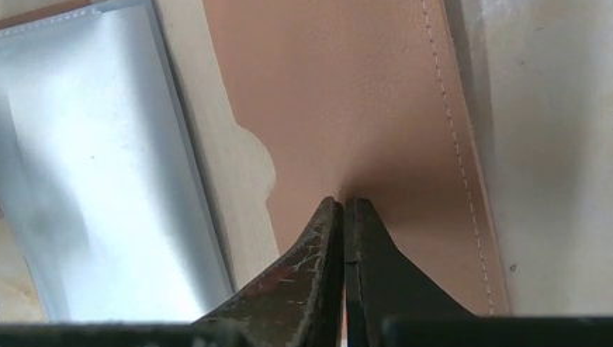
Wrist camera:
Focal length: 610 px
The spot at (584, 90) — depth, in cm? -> Somewhere near 12.2 cm.
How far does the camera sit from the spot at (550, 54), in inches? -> The spot at (550, 54) sits about 4.8 in away.
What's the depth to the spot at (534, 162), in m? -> Somewhere near 0.131 m.
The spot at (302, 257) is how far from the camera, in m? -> I'd estimate 0.105 m.
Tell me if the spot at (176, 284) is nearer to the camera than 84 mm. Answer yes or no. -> no
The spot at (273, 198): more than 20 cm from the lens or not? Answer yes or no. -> no
